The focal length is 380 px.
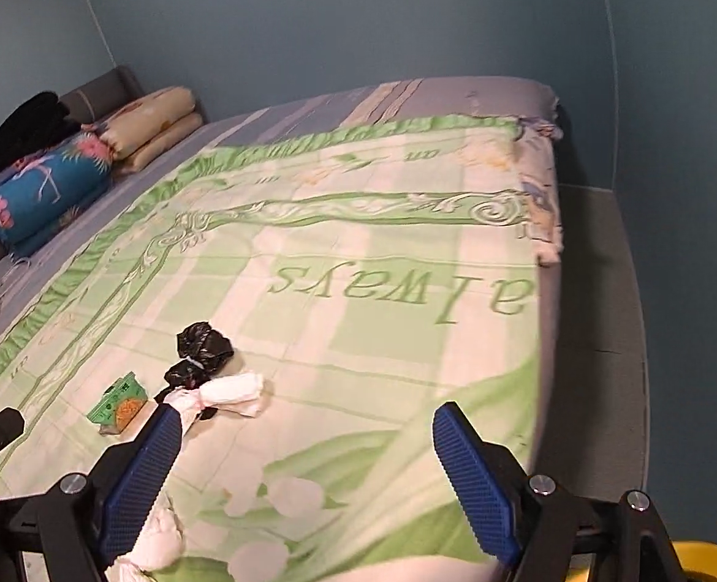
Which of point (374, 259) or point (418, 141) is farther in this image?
point (418, 141)

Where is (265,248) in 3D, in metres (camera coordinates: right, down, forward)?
(-0.146, -0.069, 0.582)

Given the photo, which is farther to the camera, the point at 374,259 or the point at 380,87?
the point at 380,87

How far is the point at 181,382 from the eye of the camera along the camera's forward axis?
381 millimetres

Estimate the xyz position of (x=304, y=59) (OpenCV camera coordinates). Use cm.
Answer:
(-21.6, -107.6, 149.2)

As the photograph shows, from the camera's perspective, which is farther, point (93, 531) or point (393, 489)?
point (393, 489)

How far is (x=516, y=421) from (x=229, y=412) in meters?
0.286

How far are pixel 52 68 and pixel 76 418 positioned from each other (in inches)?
93.34

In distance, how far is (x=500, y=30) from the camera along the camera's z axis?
3.601 feet

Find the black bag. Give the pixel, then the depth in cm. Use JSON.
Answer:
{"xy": [203, 358], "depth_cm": 40.0}

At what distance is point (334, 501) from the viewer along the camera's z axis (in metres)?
0.270

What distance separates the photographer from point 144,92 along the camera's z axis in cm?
192.8

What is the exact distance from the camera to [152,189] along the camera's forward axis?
108.7 cm

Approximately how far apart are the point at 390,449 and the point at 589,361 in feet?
2.483

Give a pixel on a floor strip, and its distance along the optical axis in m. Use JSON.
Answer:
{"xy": [595, 300], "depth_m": 0.941}

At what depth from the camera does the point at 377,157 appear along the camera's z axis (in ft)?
2.390

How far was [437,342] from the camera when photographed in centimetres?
37.1

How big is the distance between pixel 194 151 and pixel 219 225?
97.3 cm

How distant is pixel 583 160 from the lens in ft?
4.272
